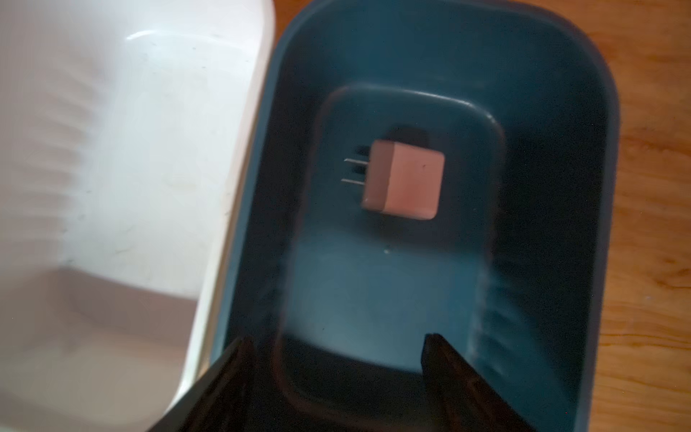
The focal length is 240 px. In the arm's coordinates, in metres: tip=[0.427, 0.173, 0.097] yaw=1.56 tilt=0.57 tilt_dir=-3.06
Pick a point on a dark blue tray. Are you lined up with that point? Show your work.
Dark blue tray: pixel (373, 299)
Spot straight below the gripper: (345, 299)
Error right in the picture ≈ 0.019 m
Error up in the picture ≈ 0.000 m
Picture right, in the arm's axes = (cos(yaw), sin(yaw)) = (cos(1.56), sin(1.56)) = (0.011, 1.000)
Picture up, in the arm's axes = (-sin(yaw), cos(yaw)) = (-1.000, 0.011)
Move = error right × picture right + error up × picture up = 0.019 × (0.011, 1.000) + 0.000 × (-1.000, 0.011) = (0.000, 0.019) m
Target = tip + move = (0.427, 0.173) + (0.000, 0.019) = (0.427, 0.192) m
Distance to move = √(0.000² + 0.019²) = 0.019 m
Lined up (within 0.02 m)? 0.019 < 0.02, so yes
